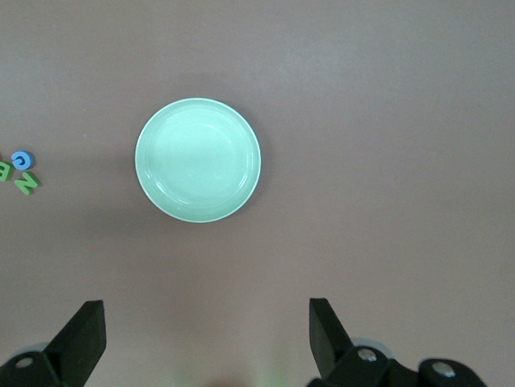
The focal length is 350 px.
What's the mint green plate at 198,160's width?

Approximately 19.8 centimeters.

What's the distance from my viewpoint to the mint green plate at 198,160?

Somewhere near 56.8 centimeters.

